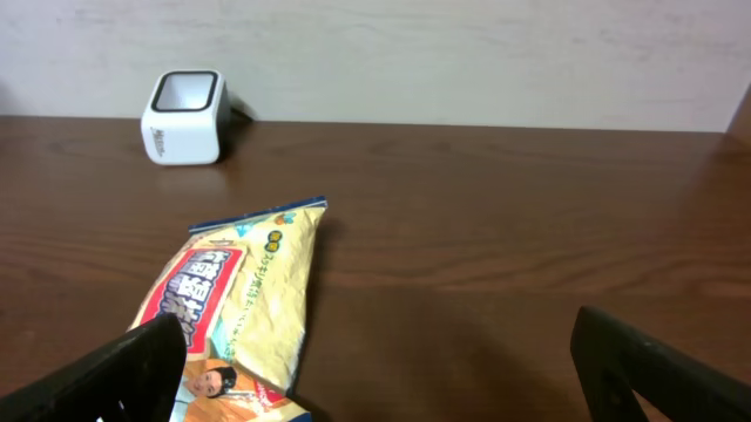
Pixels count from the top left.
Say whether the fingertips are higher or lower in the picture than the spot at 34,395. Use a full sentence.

In the picture, the fingertips appear higher than the spot at 34,395.

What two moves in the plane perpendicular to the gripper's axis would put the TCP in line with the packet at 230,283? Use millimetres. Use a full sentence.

The in-plane displacement from the gripper axis to the packet at 230,283 amounts to 93 millimetres to the left and 75 millimetres down.

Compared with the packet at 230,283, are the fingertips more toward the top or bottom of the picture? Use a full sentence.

The fingertips are nearer the bottom of the picture than the packet at 230,283.

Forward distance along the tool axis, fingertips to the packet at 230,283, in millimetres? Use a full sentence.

Counting only the direction the gripper points, the packet at 230,283 is ahead of the jaw tips by 132 millimetres.

